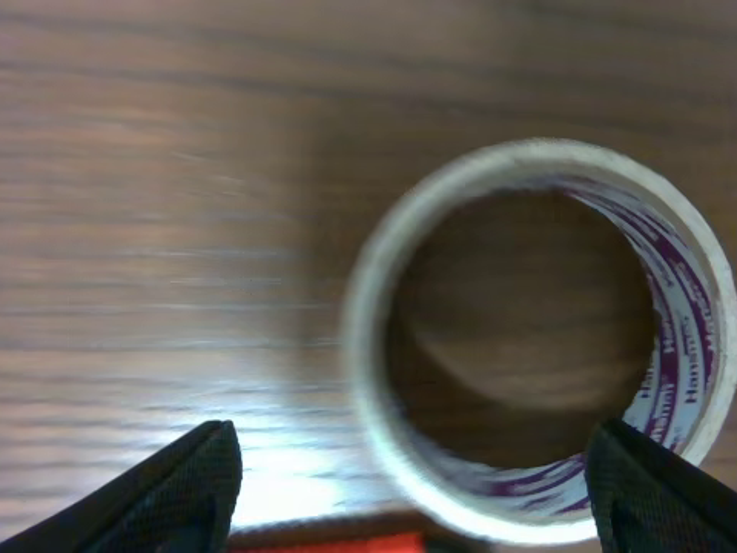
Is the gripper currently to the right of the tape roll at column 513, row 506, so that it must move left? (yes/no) no
